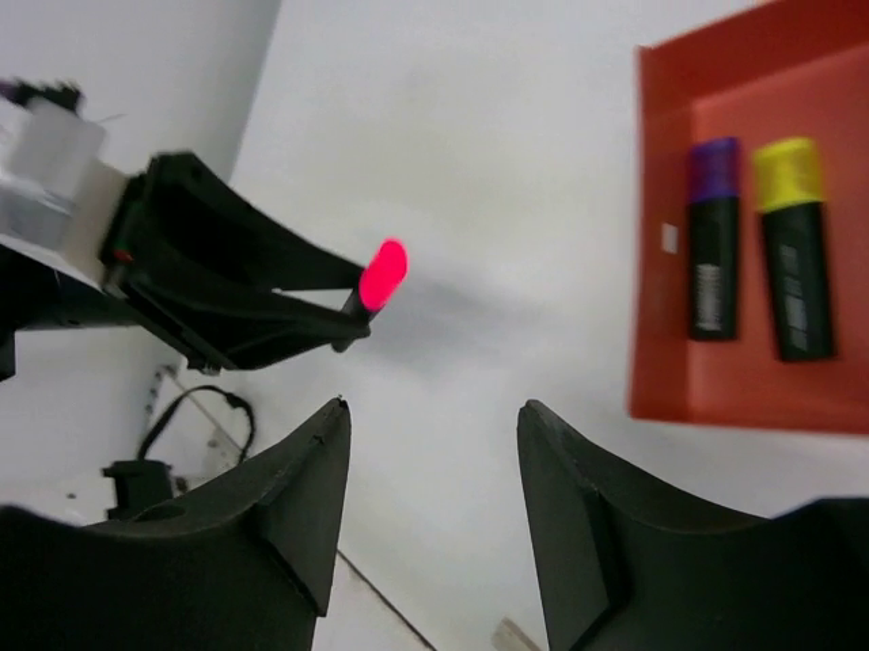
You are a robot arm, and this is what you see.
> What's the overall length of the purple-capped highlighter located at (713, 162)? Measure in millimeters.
I'd put the purple-capped highlighter located at (713, 162) at 104mm.
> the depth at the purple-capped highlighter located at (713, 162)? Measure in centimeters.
Roughly 27.4cm from the viewpoint.
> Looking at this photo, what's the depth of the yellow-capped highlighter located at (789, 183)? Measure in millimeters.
About 248mm.
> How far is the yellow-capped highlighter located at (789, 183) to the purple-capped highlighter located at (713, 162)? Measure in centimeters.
Estimated: 3.9cm.
